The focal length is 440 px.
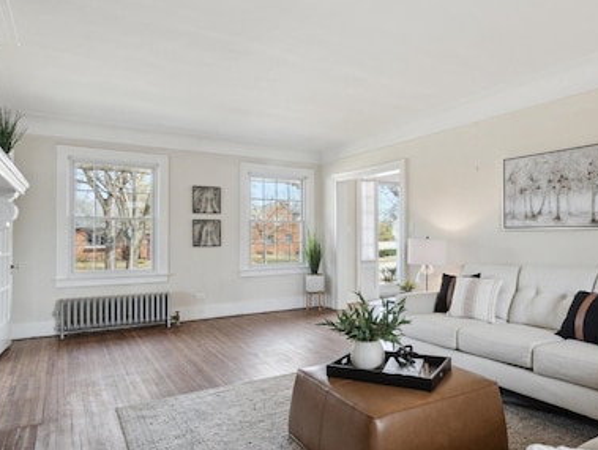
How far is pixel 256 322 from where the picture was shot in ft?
20.2

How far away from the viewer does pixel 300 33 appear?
3244 millimetres

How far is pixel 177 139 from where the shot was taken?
6460mm

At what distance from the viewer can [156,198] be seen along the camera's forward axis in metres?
6.38

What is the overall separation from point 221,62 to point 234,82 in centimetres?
47

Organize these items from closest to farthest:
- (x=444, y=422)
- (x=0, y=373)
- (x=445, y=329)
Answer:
(x=444, y=422), (x=445, y=329), (x=0, y=373)

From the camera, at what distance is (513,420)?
258cm

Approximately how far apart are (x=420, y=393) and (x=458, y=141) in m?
3.31

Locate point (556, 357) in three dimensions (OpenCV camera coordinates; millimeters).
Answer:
(1584, 817, 2451)

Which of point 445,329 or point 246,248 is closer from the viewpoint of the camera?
point 445,329

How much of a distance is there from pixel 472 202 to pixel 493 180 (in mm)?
330

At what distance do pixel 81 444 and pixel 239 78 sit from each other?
306 centimetres

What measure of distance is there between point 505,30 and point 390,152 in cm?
276

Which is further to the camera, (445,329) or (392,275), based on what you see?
(392,275)

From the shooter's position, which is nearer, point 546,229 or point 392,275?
point 546,229

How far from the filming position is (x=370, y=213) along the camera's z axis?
7.12m

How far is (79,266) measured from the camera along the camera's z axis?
5989 millimetres

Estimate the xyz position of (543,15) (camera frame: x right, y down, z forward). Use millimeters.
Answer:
(1605, -1370, 2727)

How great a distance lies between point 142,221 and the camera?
6.37 m

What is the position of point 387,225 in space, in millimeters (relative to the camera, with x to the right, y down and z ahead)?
(1549, 11, 7384)

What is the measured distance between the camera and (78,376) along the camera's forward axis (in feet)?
13.4

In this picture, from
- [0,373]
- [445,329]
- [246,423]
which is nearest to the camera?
[246,423]

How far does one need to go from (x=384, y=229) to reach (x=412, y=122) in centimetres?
247
